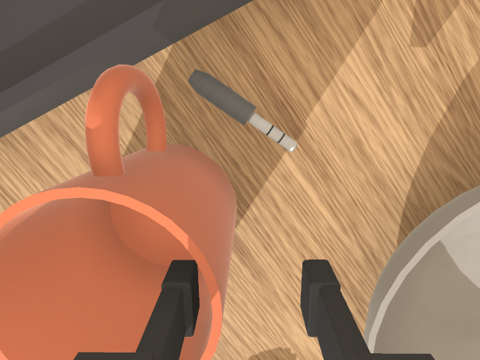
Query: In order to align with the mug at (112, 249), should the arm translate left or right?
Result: left
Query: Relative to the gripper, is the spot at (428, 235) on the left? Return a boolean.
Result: false
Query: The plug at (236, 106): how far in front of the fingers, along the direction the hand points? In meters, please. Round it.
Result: 0.07
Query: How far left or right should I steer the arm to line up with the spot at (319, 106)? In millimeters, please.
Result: 39 right
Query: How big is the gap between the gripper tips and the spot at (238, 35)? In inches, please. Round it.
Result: 5
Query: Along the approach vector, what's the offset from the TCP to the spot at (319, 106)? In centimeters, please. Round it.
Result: 8
